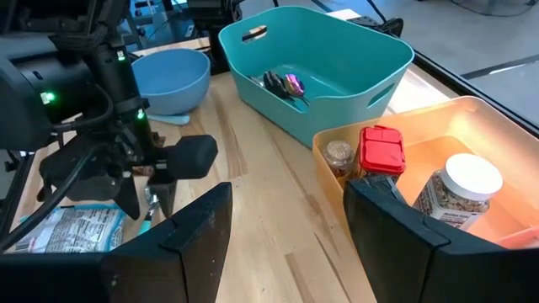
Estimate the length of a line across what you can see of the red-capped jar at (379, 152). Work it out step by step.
Actual size ~ 4.9 cm
Endpoints: (357, 150), (404, 156)
Size in pixels = sqrt((404 - 357)**2 + (156 - 150)**2) = 47 px
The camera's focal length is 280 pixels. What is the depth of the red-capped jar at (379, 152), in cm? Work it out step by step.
Distance from the camera = focal length * actual size / size in pixels = 280 * 4.9 / 47 = 29.2 cm
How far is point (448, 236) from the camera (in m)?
0.063
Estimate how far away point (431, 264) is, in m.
0.059
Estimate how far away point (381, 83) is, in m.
0.323
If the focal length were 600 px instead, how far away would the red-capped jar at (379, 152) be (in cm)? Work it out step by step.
Distance from the camera = focal length * actual size / size in pixels = 600 * 4.9 / 47 = 62.6 cm
